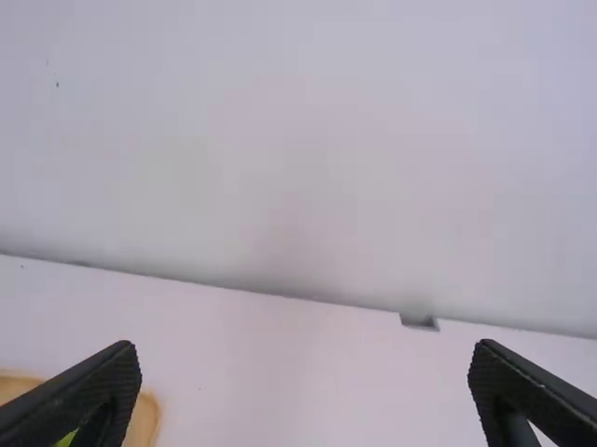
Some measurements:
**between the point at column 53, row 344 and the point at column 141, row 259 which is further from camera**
point at column 141, row 259

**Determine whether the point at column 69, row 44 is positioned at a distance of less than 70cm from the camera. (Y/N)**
Y

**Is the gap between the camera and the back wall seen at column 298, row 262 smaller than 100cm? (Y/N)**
Y

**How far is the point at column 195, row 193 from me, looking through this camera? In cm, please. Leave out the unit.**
53.3

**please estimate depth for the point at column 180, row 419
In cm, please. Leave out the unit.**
41.2

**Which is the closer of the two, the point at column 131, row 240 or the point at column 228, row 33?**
point at column 228, row 33

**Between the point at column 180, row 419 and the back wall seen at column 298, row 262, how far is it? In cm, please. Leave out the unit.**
28.0

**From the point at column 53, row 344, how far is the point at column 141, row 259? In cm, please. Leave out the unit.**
17.8

